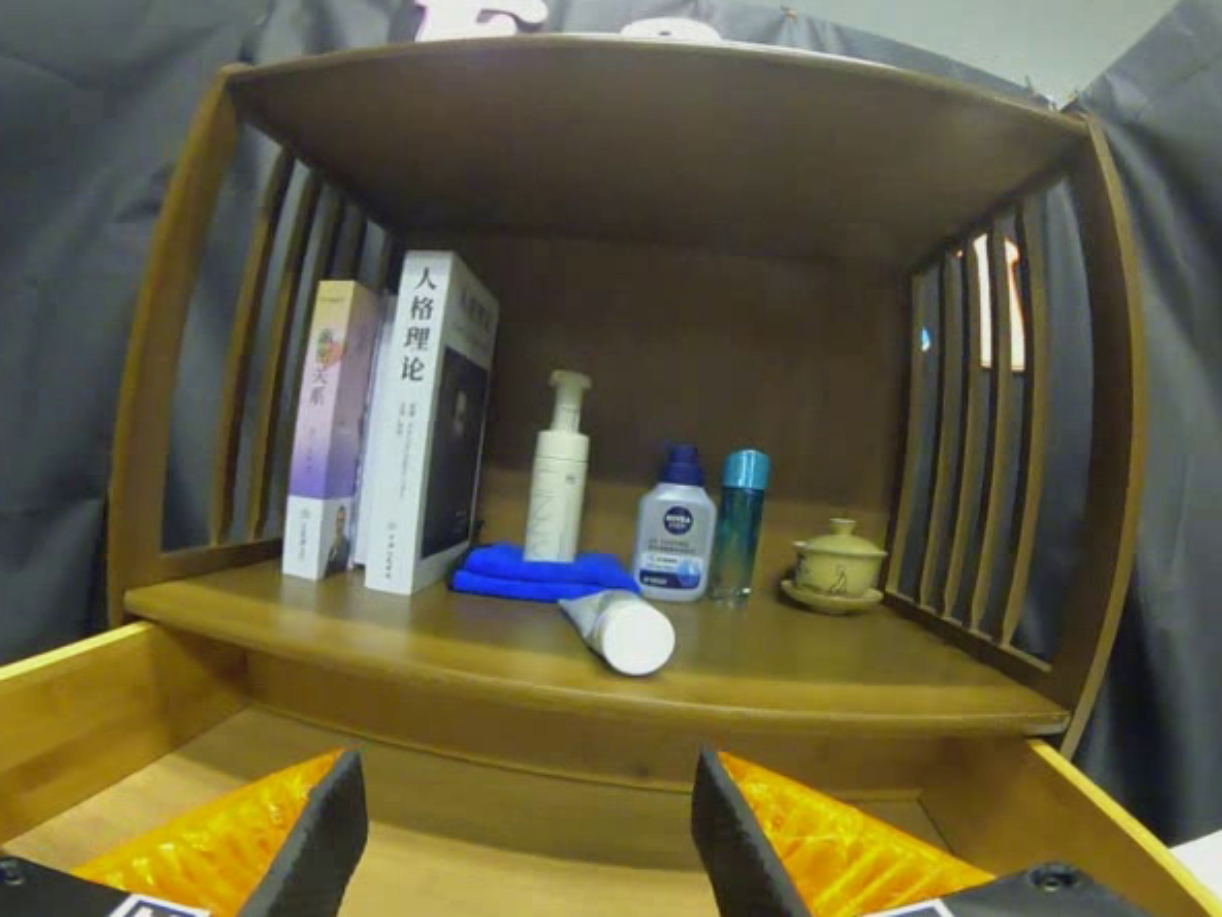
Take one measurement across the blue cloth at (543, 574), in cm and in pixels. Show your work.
Actual size ≈ 12.4 cm
Endpoints: (460, 567), (633, 582)
Size in the image = √((633 − 460)² + (582 − 567)²) = 174 px
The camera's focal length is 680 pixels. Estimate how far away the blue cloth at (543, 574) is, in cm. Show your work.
Depth = focal length × actual size / size in the image = 680 × 12.4 / 174 = 48.5 cm
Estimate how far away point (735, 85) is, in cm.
32.7
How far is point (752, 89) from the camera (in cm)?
32.7
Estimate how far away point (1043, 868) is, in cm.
6.6
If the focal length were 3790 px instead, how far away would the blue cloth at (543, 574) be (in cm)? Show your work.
Depth = focal length × actual size / size in the image = 3790 × 12.4 / 174 = 270.1 cm
